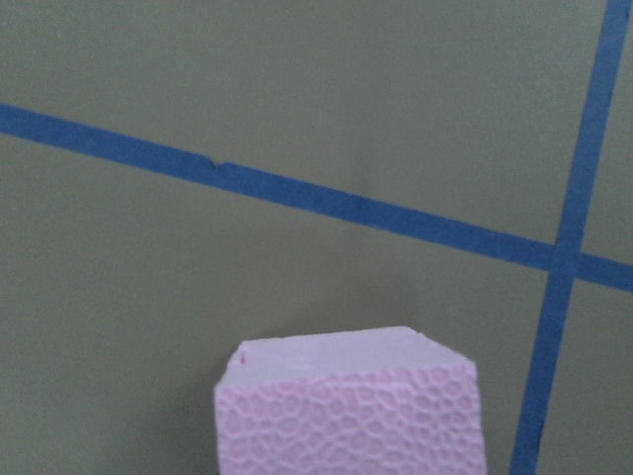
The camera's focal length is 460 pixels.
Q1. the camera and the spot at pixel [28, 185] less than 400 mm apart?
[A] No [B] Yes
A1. B

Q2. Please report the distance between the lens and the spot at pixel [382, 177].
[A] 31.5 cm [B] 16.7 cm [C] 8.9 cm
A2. B

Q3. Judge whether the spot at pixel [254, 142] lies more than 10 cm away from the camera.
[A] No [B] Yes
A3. B

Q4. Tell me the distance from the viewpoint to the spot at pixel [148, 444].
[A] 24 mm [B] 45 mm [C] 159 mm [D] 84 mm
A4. C

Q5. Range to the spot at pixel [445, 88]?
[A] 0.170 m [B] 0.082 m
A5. A

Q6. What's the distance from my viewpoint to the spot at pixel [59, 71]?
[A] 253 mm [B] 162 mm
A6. B

